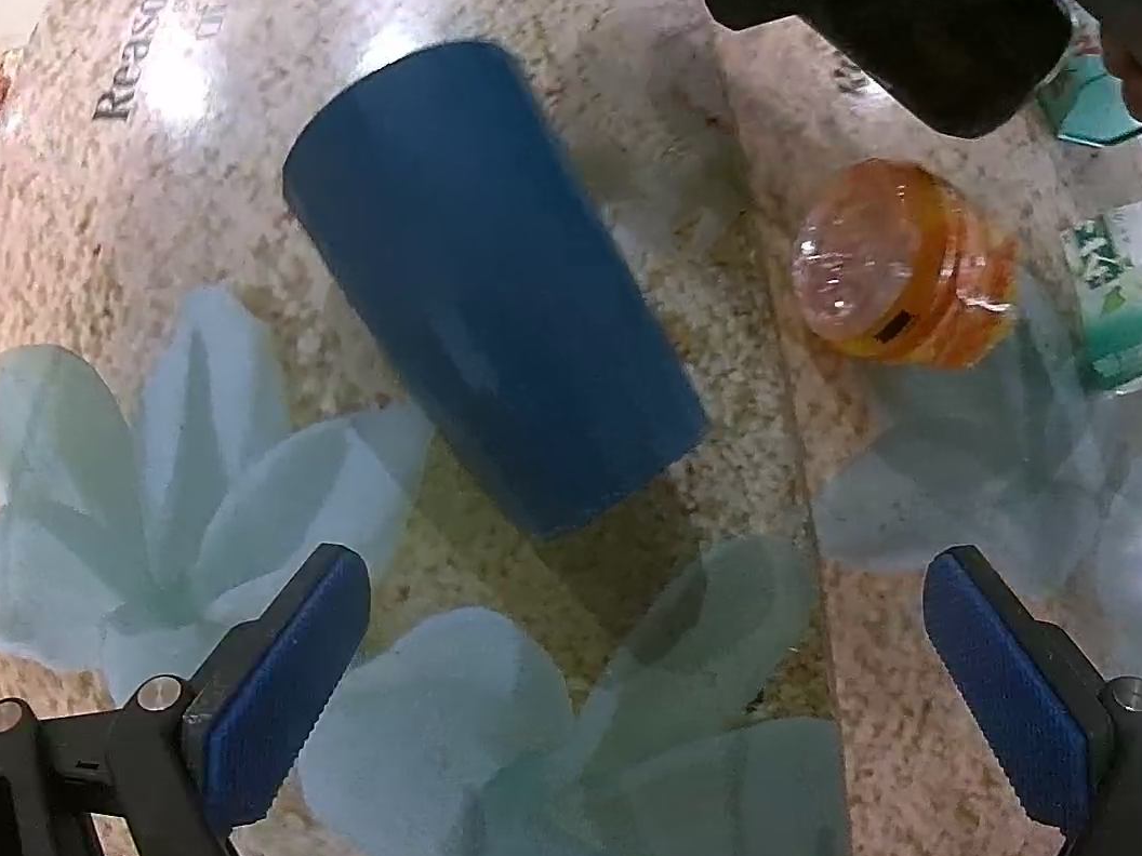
If the true camera distance of the green-and-white packet at <1134, 292> were mistakenly recorded as the distance of the blue cup, would the recorded value for the blue cup be too high or too low?
too high
When painting this scene from back to front, would the blue cup be painted after the green-and-white packet at <1134, 292>?
yes
Does nudging the blue cup on its right side, as the camera sees it, move it closer or farther, relative to the orange plastic-wrapped jar?
farther
Moving the orange plastic-wrapped jar the greatest distance sideways to touch a side border, which border, right or left, would it touch?
left
If the gripper drifted off the green-and-white packet at <1134, 292> and ended up over the blue cup, which way did it drift, left or right?
left
